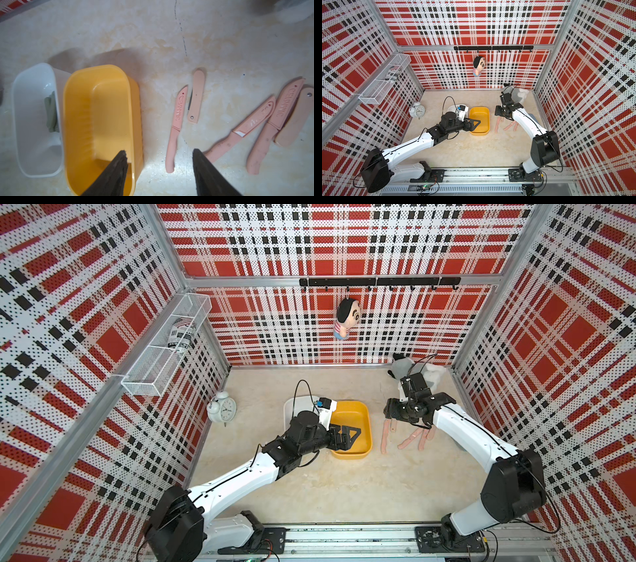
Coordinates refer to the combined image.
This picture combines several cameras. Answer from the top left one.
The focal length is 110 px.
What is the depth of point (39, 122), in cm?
32.9
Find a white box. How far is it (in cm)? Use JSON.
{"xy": [33, 136], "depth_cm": 31.0}
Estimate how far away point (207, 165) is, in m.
0.076
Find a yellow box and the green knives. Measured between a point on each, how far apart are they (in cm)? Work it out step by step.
Yellow box: at (105, 110), depth ≈ 28.8 cm
Green knives: at (50, 112), depth ≈ 32.7 cm
Gap in the image plane ≈ 18.2 cm
Depth gap = 32.7 - 28.8 = 3.9 cm
Total distance = √(gap in the image plane² + depth gap²) = √(18.2² + 3.9²) = 18.6 cm
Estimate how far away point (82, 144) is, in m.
0.270
